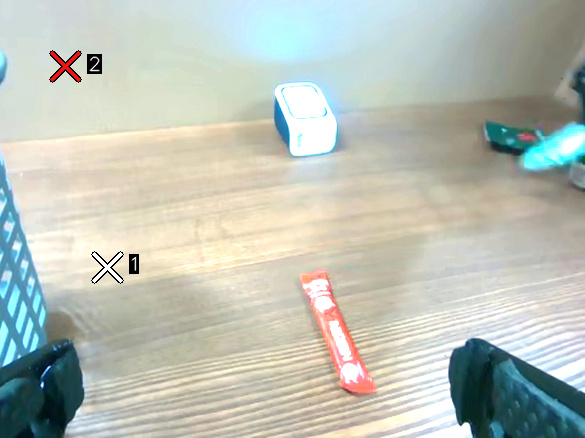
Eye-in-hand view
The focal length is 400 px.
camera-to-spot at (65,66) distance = 62 cm
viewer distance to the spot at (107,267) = 48 cm
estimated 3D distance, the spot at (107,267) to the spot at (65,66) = 37 cm
